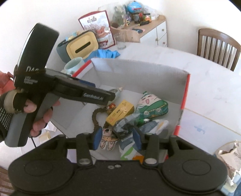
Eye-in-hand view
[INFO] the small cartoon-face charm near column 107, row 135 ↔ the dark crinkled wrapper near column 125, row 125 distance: 5.3 cm
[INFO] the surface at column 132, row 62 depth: 26.0 cm
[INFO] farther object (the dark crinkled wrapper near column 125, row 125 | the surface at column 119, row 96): the surface at column 119, row 96
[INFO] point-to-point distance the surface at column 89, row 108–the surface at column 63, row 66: 45.7 cm
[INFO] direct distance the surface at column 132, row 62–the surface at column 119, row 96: 11.6 cm
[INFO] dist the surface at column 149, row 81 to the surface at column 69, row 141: 24.1 cm
